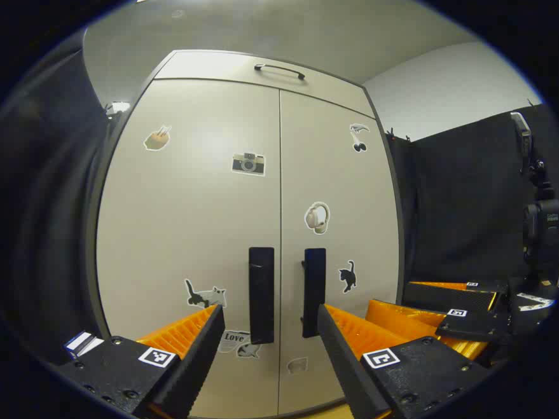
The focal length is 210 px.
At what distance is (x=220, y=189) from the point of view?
257mm

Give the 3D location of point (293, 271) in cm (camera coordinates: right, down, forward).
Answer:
(2.0, 9.7, 26.8)

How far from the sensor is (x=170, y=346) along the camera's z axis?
0.074 metres

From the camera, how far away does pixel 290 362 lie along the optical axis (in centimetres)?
23.3

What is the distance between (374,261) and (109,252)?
16.19 inches

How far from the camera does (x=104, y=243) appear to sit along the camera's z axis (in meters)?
0.183

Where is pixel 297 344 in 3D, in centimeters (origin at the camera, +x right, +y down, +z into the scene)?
(3.0, 23.2, 24.5)

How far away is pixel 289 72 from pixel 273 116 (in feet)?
0.618

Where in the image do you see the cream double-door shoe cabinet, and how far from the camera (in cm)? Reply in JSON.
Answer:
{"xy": [210, 226], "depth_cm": 24.2}

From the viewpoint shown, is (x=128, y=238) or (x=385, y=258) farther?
(x=385, y=258)

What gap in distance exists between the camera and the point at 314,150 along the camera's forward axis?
328 millimetres

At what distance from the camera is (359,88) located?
45.0 centimetres

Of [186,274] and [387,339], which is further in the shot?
[186,274]

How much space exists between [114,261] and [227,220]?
16.5cm

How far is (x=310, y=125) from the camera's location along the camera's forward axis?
33.9cm

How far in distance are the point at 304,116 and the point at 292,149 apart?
96 mm

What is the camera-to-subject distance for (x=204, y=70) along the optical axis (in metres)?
0.290

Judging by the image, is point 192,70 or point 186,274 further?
point 192,70
